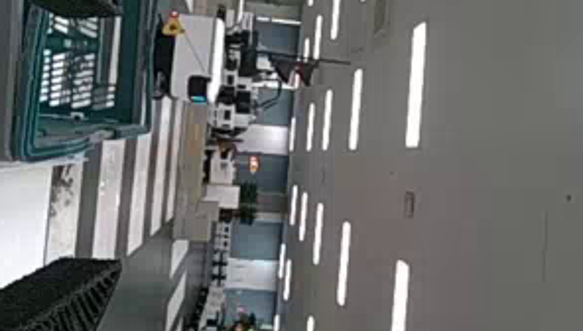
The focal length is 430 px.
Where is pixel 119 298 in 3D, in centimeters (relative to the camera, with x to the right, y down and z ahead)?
(-154.3, 118.7, 384.3)

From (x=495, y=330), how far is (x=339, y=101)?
5.576 meters

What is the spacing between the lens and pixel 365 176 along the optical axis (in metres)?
6.018

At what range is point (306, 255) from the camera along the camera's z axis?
9934 mm

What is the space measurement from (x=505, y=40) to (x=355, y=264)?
13.157ft

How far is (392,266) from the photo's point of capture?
4.679 m

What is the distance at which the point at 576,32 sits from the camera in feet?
7.354

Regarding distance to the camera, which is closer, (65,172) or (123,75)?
(123,75)

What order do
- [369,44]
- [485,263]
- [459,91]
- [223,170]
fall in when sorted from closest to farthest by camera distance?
1. [485,263]
2. [459,91]
3. [369,44]
4. [223,170]

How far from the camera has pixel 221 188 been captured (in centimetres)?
1079.0

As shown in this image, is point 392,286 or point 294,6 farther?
point 294,6

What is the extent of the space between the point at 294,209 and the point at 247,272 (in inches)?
105.28

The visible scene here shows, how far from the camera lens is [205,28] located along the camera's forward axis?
11.910 ft

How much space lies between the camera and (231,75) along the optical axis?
9.017 metres

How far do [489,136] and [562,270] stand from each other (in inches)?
41.46

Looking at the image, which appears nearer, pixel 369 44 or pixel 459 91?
pixel 459 91

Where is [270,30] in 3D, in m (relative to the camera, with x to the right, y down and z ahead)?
(-0.623, -4.024, 12.482)

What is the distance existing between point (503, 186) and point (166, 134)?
382.5 centimetres

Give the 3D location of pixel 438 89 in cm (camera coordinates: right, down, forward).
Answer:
(133.5, -69.5, 389.3)

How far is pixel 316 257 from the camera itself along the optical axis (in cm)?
878.9

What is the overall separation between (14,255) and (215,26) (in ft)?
11.081

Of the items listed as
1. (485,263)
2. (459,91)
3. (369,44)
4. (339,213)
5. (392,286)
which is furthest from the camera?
(339,213)

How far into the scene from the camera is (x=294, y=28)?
12487 mm
